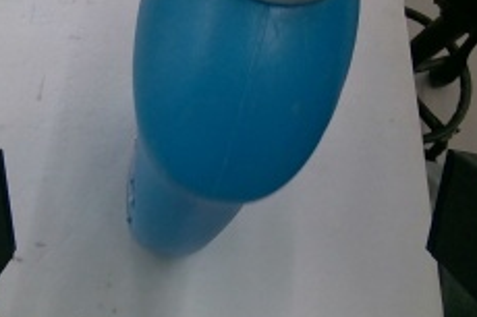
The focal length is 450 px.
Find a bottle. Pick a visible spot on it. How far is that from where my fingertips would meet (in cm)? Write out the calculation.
Where the fingertips would meet: pixel (219, 187), depth ≈ 11.4 cm
Bottle: pixel (245, 34), depth ≈ 9.6 cm
Ahead = object depth - fingertip depth = 9.6 - 11.4 = -1.8 cm
Right of the fingertips ≈ 0.4 cm
Down from the fingertips ≈ -3.4 cm
Total distance = √(ahead² + right² + down²) = √((-1.8)² + 0.4² + (-3.4)²) = 3.9 cm
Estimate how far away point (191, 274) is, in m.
0.241
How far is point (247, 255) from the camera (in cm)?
24.8
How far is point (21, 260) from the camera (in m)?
0.233
